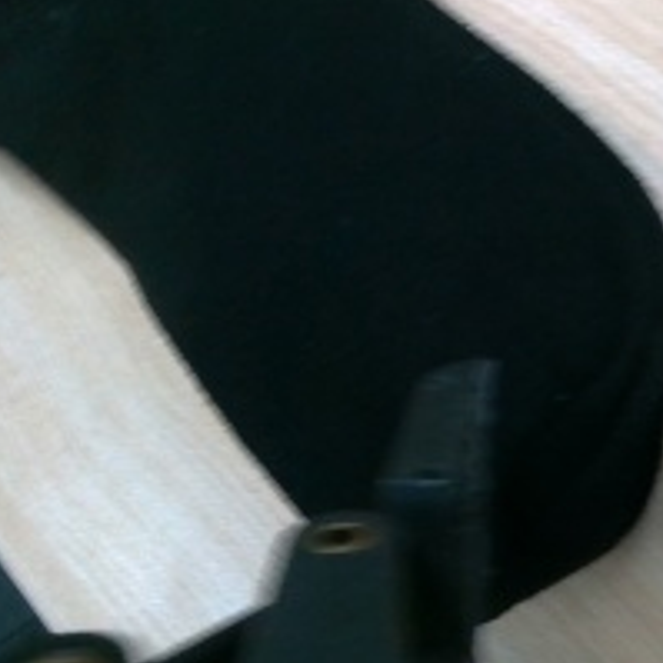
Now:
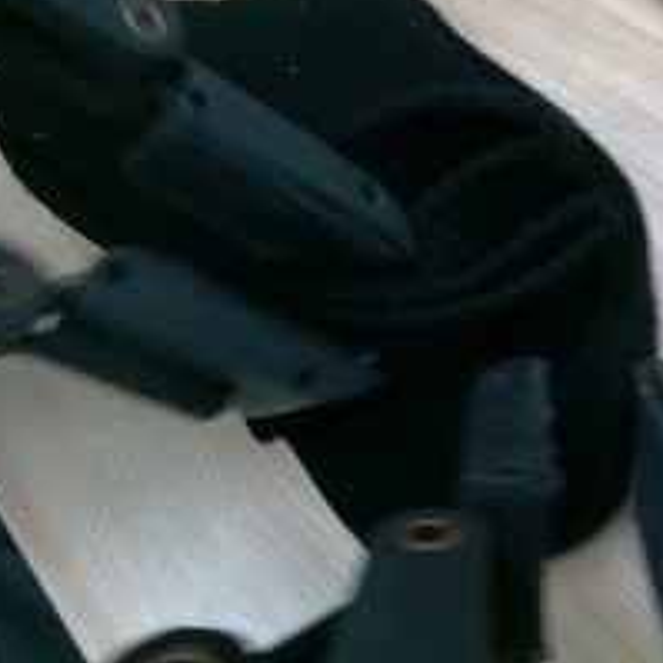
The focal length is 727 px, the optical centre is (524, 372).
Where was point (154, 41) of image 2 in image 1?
moved
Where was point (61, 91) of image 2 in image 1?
moved
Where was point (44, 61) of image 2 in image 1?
moved
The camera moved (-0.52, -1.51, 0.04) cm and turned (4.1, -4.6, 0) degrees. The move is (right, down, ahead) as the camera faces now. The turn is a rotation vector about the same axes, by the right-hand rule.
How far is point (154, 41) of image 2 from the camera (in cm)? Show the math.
Match in image 1: it moved, so can't triangulate
Estimated depth ≈ 10.0 cm
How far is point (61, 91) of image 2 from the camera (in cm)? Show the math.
Match in image 1: it moved, so can't triangulate
Estimated depth ≈ 10.2 cm
